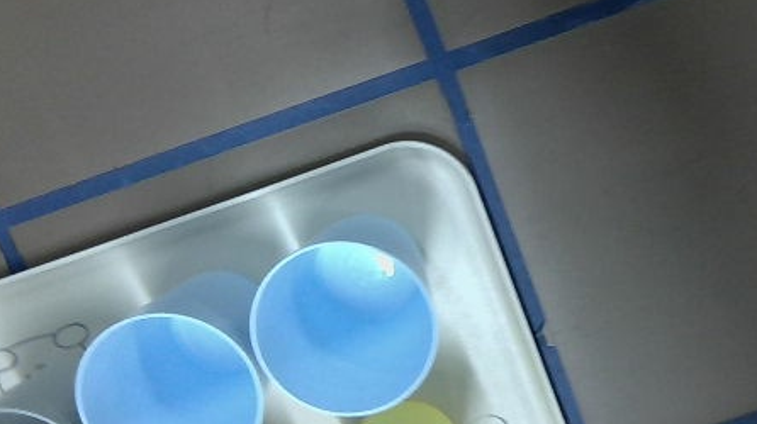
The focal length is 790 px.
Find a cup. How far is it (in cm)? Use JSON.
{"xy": [343, 319], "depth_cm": 39.6}
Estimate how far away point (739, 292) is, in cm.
41.7
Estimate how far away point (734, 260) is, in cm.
41.3
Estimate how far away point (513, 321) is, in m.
0.414
